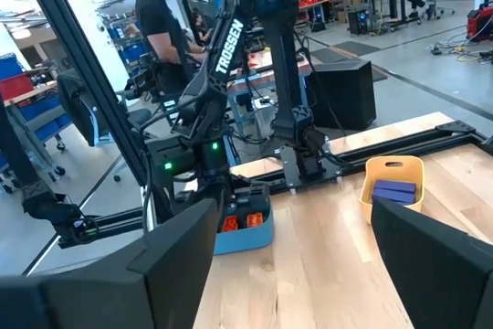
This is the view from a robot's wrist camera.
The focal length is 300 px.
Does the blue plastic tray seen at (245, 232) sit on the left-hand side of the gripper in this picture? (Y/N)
Y
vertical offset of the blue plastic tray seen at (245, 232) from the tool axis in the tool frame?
9.6 inches down
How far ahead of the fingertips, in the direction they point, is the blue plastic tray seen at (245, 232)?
Around 13.7 inches
